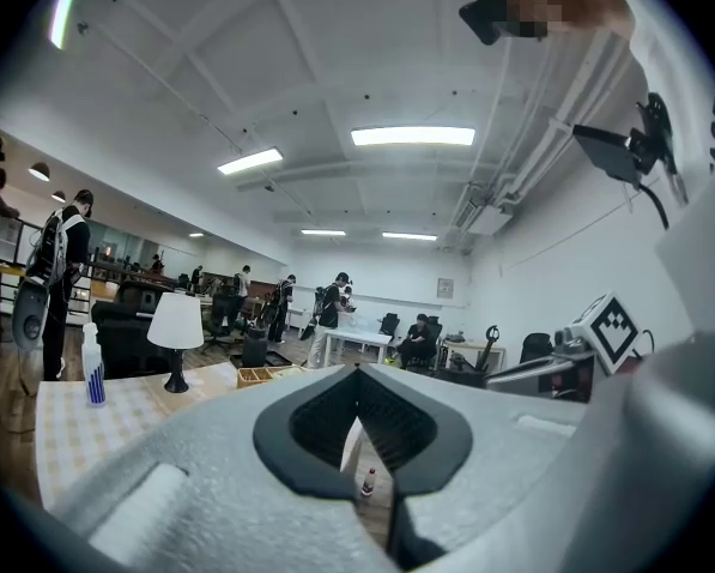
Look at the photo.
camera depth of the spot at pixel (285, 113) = 6.2 ft.
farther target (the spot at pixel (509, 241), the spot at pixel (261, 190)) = The spot at pixel (261, 190).
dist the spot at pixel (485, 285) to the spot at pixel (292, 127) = 15.9 ft.
